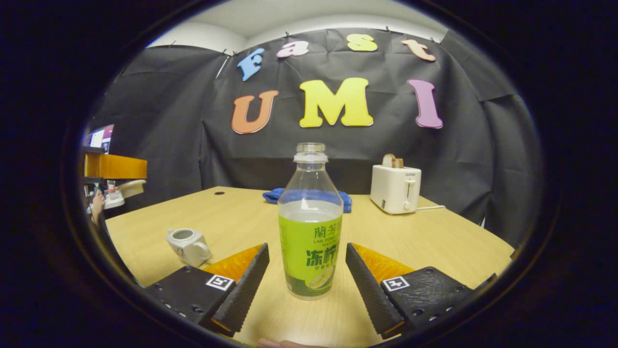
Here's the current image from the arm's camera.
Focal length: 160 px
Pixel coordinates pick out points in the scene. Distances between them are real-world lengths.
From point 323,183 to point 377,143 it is 59.9 cm.
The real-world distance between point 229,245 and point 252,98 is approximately 96.6 cm.
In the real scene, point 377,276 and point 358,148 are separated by 65.4 cm, point to point.
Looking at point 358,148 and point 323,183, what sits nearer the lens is point 323,183.
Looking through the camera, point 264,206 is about 53.5 cm away.
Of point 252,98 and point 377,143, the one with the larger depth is point 252,98.
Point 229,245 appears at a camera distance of 25.7 cm.
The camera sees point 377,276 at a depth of 8.0 cm.
